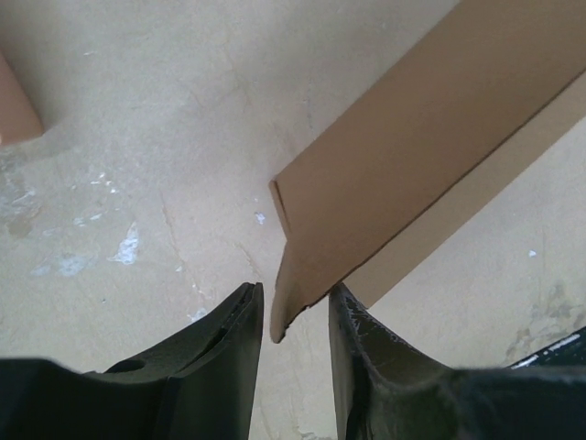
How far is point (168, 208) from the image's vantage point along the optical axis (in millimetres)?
251

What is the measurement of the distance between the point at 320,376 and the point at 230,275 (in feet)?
0.372

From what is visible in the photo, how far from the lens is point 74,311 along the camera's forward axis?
10.49 inches

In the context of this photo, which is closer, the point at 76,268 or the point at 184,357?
the point at 184,357

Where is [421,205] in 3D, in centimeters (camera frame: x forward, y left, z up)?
(14.1, -4.7, 0.5)

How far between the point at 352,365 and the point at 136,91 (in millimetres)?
209

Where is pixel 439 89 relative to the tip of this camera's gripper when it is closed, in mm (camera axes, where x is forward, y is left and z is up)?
(30, -67, 87)

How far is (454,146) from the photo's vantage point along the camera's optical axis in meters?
0.149

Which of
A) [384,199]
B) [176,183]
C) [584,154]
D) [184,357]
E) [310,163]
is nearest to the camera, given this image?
[184,357]

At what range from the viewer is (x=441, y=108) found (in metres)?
0.168

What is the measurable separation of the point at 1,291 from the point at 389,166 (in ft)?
0.827

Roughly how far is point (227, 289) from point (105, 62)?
0.507 ft

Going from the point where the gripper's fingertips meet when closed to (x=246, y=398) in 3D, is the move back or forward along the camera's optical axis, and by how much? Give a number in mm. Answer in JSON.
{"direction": "back", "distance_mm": 38}

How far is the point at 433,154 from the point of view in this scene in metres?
0.153

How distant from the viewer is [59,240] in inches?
9.84

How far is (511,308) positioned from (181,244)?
26.1cm

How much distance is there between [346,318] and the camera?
10.3cm

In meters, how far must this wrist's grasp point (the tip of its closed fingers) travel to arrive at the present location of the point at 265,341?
0.159

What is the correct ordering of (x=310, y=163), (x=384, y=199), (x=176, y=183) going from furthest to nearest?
(x=176, y=183), (x=310, y=163), (x=384, y=199)

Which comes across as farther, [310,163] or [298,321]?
[298,321]

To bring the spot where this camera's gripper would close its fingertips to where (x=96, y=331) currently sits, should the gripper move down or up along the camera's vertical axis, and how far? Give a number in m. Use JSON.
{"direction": "down", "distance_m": 0.049}

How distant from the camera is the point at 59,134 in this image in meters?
0.230

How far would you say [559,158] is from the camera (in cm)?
26.9

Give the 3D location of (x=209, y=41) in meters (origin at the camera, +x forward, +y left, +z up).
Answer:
(0.222, 0.046, 0.099)

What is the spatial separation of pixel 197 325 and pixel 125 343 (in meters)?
0.212

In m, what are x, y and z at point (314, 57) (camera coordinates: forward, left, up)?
(0.230, -0.013, 0.095)
